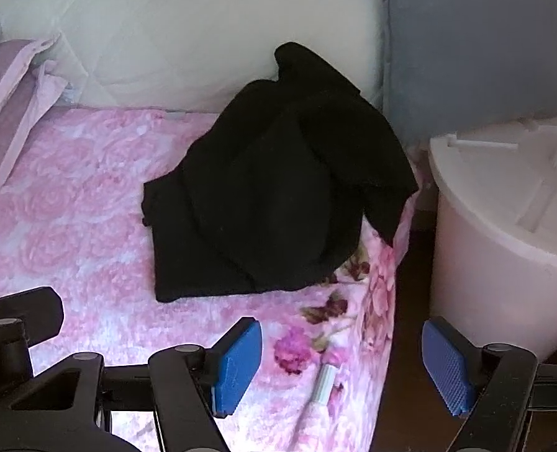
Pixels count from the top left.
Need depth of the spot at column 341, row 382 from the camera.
Approx. 0.563 meters.

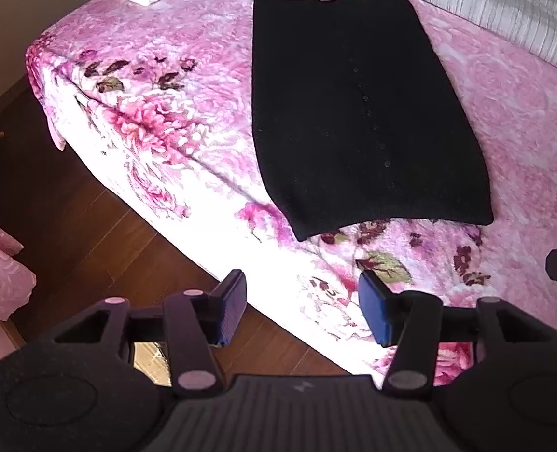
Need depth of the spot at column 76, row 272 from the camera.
Approx. 1.023 meters.

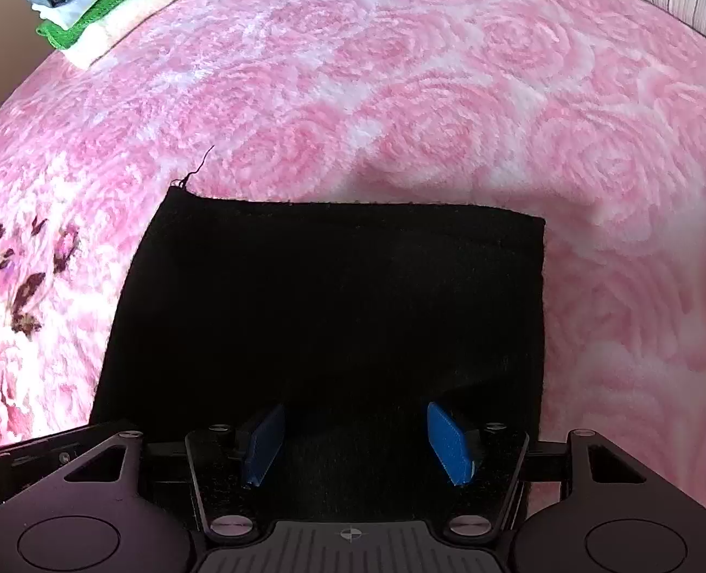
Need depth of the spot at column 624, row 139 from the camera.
Approx. 0.257 meters.

